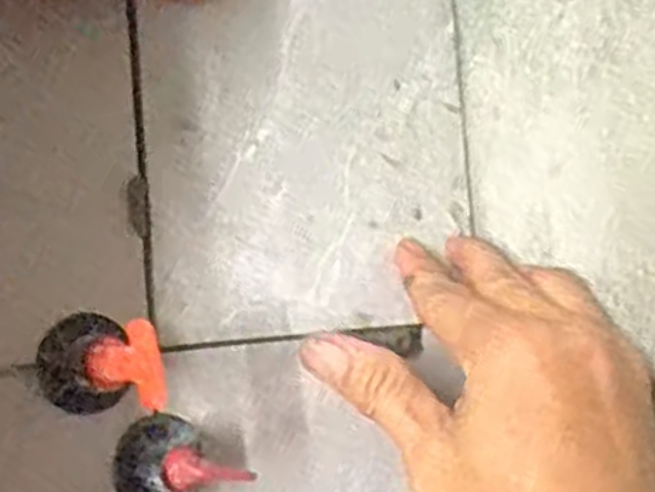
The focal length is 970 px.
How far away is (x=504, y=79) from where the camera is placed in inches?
16.11

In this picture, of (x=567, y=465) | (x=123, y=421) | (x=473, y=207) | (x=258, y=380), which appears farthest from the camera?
(x=473, y=207)

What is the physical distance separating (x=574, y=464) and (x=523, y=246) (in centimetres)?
12.8

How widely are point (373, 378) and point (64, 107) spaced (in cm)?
14.1

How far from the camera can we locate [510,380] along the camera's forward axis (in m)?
0.304

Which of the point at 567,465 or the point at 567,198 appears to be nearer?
the point at 567,465

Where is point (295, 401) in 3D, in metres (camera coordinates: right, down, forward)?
(-0.012, 0.058, 0.364)

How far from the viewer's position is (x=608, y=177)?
370mm

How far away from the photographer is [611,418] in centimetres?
30.0

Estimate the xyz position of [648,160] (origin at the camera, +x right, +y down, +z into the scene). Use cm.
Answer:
(11.6, -3.1, 35.7)

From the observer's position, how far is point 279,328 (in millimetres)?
362

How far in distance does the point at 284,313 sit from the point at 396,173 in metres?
0.080

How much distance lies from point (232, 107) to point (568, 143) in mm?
132

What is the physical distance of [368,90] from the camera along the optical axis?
396 millimetres

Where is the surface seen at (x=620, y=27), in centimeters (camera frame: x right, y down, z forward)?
(10.9, -8.1, 36.5)

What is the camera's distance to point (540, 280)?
363mm

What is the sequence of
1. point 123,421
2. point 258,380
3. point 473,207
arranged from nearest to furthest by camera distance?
point 123,421 < point 258,380 < point 473,207

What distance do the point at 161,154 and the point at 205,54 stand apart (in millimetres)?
43

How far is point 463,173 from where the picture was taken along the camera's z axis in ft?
1.369

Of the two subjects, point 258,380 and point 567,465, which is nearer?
point 567,465

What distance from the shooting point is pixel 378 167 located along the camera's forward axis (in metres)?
0.396

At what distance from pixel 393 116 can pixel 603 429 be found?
0.531 feet
